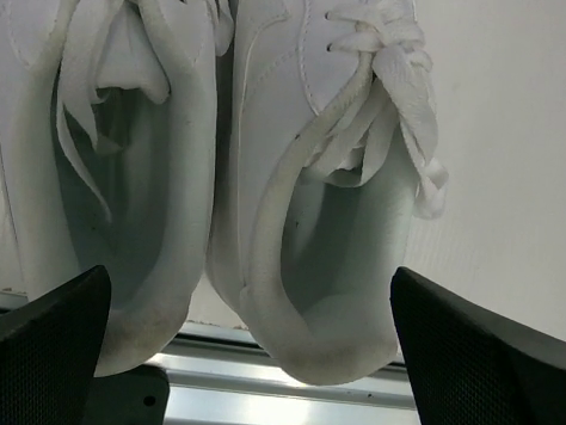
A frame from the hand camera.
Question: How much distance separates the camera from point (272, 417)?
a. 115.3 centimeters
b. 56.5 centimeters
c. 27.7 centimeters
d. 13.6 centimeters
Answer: c.

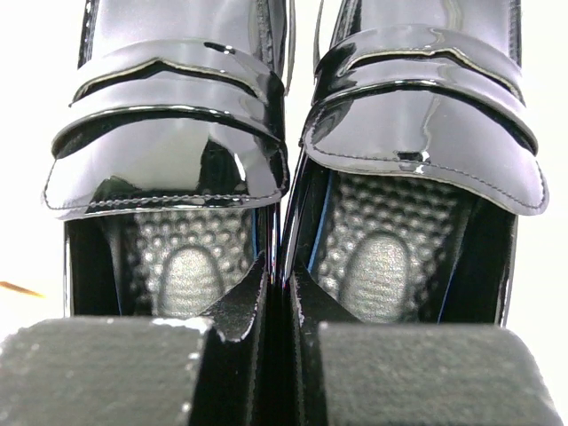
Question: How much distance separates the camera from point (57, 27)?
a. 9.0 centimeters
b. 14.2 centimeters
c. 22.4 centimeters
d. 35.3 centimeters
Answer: d.

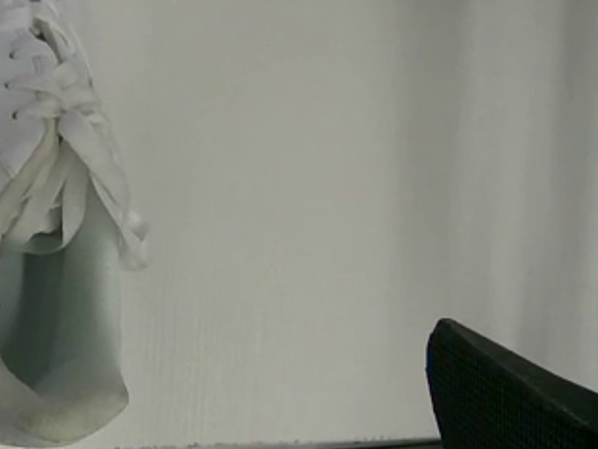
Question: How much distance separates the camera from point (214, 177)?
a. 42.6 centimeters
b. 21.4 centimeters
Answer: a.

